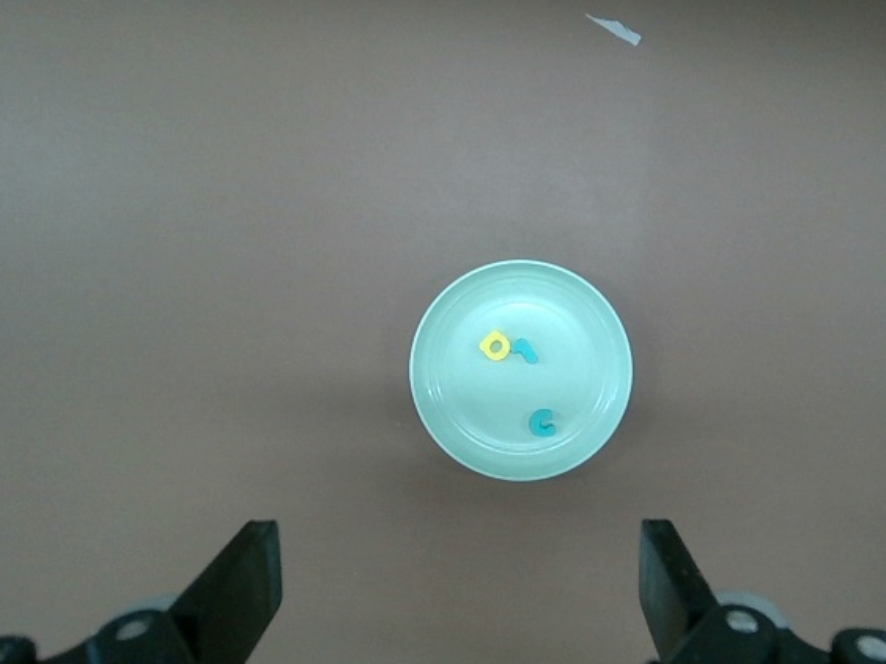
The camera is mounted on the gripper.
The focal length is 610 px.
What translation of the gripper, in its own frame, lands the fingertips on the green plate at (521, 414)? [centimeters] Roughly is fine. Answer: Shift 3 cm to the right, 8 cm down and 39 cm forward.
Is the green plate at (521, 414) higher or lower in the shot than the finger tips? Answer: The green plate at (521, 414) is higher in the shot.
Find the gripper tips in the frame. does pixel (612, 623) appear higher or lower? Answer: Pixel (612, 623) is lower in the frame.
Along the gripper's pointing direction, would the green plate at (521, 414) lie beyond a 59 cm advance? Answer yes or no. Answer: no
